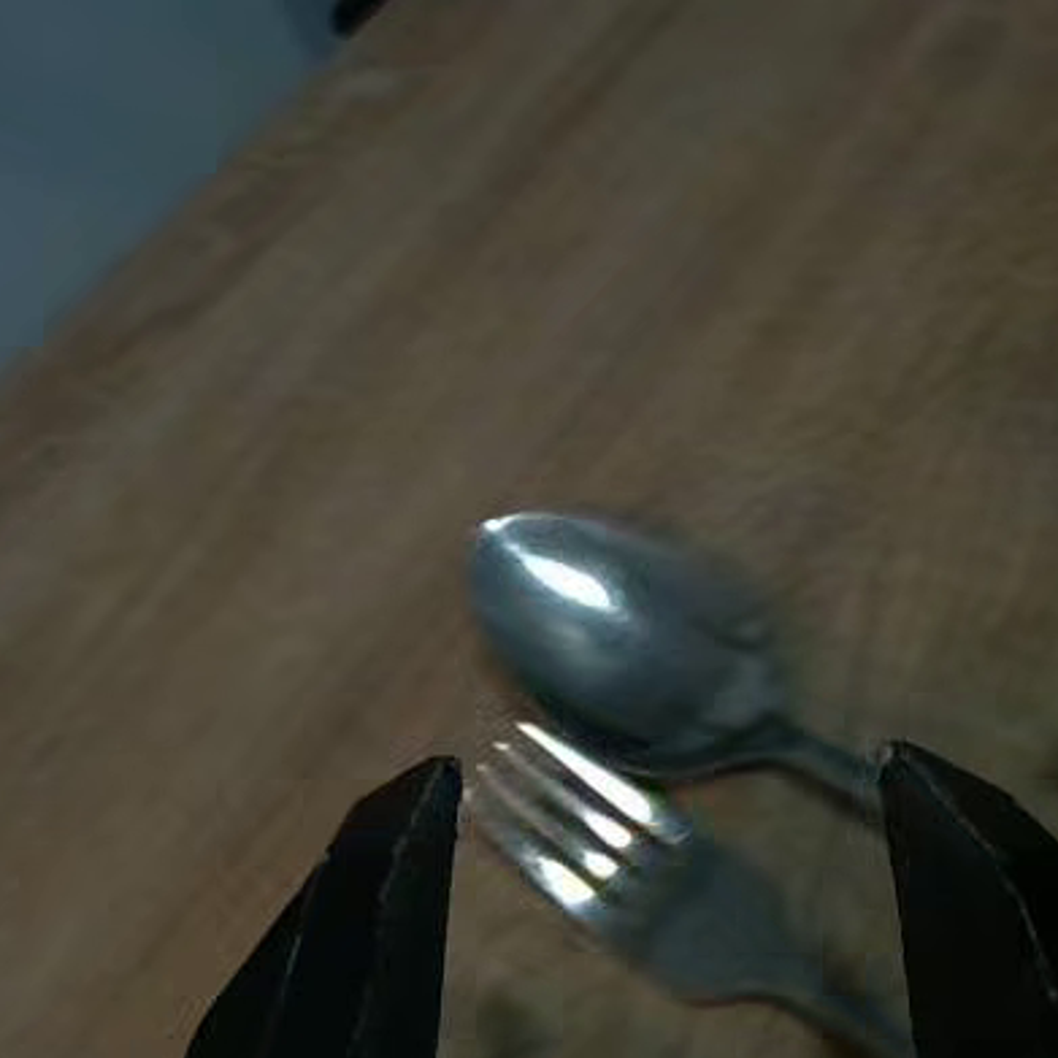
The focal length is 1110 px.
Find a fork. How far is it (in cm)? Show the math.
Location: (602, 845)
Edge pixels: (652, 976), (743, 862)
Size in pixels = sqrt((743 - 652)**2 + (976 - 862)**2) = 146 px
Physical size ~ 2.3 cm
Depth = focal length * physical size / size in pixels = 1110 * 2.3 / 146 = 17.5 cm
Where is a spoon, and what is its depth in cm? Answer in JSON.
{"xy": [631, 637], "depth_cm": 18.5}
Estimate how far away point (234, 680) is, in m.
0.244
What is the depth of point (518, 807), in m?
0.195
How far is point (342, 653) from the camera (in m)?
0.238
